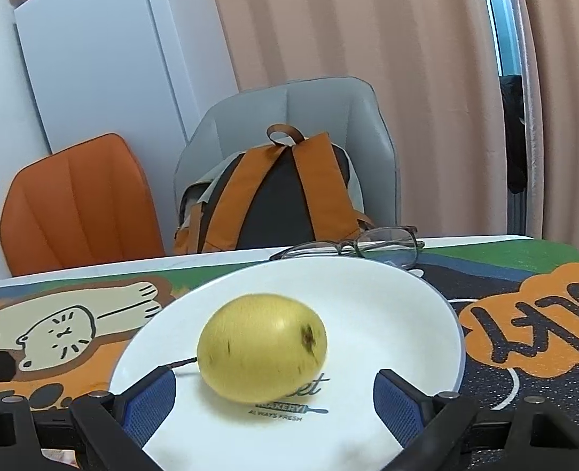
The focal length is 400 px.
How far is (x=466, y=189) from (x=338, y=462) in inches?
54.81

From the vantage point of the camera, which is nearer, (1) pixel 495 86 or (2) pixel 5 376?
(2) pixel 5 376

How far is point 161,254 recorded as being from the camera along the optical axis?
3.321 ft

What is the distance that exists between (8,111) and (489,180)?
1.644 m

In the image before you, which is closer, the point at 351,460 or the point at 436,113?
the point at 351,460

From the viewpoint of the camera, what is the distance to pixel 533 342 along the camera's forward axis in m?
0.222

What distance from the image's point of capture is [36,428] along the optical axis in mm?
71

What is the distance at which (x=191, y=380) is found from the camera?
0.242 m

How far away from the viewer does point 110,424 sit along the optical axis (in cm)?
7.1

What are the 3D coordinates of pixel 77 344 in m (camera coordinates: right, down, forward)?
(-0.201, 0.100, 0.329)

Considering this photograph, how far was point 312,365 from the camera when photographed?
0.200m

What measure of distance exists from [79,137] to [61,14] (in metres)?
0.400

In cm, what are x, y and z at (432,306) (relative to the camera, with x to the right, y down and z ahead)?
(8.6, 4.1, 22.4)

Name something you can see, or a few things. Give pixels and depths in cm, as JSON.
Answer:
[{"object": "yellow pear", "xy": [262, 344], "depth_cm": 19.1}, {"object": "white plate", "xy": [394, 310], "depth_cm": 24.6}]

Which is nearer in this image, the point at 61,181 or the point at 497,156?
the point at 61,181

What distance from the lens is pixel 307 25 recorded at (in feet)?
4.146

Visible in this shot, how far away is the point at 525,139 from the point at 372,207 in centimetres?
103.4

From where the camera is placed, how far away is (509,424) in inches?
3.05
